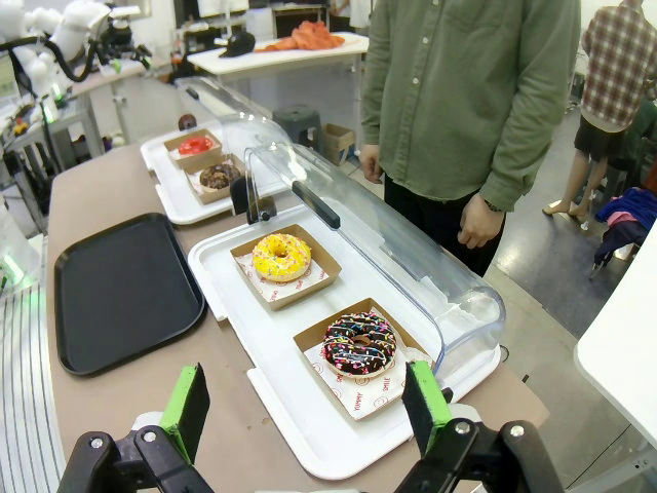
Euclidean distance the point at <348, 363> to the black tray @ <121, 289> ... 41.6cm.
depth of the black tray @ <121, 289> ... 58.0cm.
the point at <311, 95> depth estimate ... 255.6cm.
the point at <356, 325> camera range ... 47.3cm.
lens-to-point at <202, 138> distance ... 90.9cm.
